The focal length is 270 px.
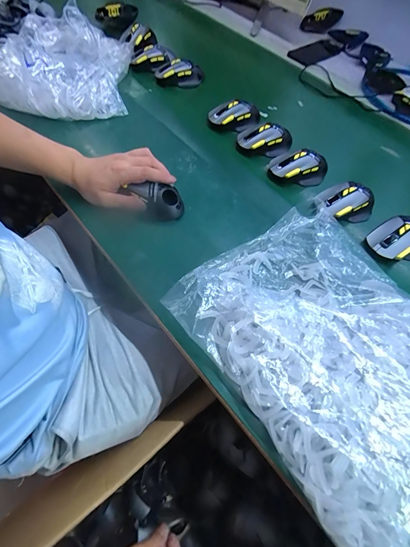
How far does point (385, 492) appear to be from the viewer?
0.267 metres

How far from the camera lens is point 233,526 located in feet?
1.559

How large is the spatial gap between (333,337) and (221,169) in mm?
358

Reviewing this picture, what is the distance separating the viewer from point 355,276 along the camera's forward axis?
1.298ft

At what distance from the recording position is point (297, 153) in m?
0.515

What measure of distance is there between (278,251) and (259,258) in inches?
1.14

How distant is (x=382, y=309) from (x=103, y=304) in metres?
0.437

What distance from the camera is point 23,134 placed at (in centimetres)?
40.3

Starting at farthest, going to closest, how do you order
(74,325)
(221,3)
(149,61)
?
1. (221,3)
2. (149,61)
3. (74,325)

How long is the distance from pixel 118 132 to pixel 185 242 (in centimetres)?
30.8

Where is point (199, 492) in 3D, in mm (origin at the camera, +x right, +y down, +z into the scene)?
(-11, 407, 509)

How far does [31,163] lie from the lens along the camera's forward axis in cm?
42.0

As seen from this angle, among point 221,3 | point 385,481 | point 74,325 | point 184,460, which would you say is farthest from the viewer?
point 221,3

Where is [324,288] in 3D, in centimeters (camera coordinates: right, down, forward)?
(17.3, 2.1, 39.7)

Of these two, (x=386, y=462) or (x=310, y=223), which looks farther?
(x=310, y=223)

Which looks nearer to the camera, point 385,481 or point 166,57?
point 385,481

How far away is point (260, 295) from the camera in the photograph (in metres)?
0.376

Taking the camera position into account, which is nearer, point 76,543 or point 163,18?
point 76,543

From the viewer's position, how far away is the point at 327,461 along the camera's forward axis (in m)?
0.287

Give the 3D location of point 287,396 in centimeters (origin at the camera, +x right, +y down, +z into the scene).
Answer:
(9.4, 14.0, 31.4)

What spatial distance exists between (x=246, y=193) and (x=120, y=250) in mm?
241

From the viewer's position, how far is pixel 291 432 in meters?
0.302

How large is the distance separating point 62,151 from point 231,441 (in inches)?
22.44
